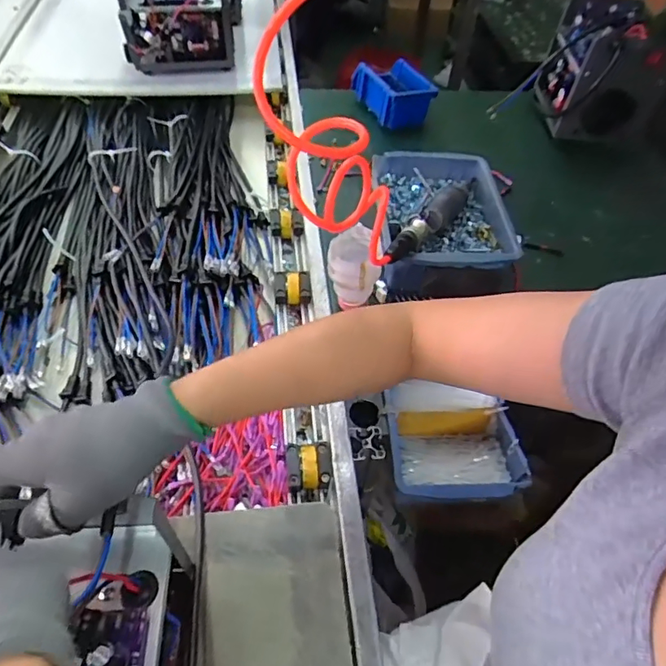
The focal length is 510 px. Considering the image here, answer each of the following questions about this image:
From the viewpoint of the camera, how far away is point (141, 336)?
0.69m

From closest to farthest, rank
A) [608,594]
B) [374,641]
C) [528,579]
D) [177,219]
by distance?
1. [608,594]
2. [528,579]
3. [374,641]
4. [177,219]

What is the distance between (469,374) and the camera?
382 millimetres

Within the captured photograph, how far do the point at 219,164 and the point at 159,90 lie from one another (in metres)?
0.24

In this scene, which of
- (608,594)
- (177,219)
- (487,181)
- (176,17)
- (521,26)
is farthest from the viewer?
(521,26)

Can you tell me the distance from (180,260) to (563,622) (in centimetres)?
67.8

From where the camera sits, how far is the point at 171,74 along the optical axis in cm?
110.3

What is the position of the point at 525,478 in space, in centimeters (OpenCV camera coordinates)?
(23.4, 17.7, 61.8)

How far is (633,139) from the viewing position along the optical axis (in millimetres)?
1031

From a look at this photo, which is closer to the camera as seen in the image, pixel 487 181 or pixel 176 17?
pixel 487 181

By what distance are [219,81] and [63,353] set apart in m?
0.69

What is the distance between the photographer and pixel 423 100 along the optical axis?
0.97 metres

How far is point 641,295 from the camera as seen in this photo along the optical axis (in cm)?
28.5

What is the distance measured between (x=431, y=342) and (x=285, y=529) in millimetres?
262

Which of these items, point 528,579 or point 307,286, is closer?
point 528,579

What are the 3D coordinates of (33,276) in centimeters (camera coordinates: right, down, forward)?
(-46.2, -8.7, 78.4)

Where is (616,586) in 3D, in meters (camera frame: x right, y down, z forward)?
(0.139, 0.124, 0.248)

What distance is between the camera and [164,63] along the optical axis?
1.11 meters

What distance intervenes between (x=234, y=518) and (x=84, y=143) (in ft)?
2.88

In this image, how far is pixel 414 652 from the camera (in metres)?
0.54

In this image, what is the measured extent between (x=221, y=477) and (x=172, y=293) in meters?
0.31

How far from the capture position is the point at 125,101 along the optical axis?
1.07m

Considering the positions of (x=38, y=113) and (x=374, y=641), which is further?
(x=38, y=113)
